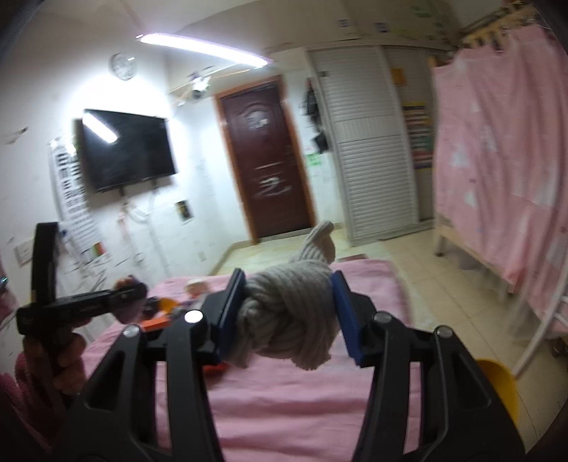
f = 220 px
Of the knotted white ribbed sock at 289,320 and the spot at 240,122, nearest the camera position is the knotted white ribbed sock at 289,320.
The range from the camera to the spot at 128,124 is 1157 mm.
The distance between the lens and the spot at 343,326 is 90 mm.
